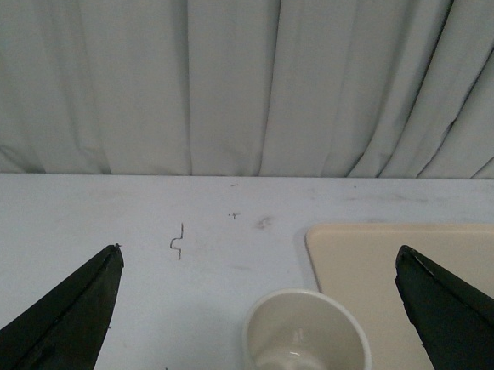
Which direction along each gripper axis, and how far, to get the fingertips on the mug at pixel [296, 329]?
Right: 2.4 inches / down: 8.5 inches / forward: 4.7 inches
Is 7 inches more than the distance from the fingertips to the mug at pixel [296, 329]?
No
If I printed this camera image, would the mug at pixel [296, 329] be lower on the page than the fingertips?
Yes
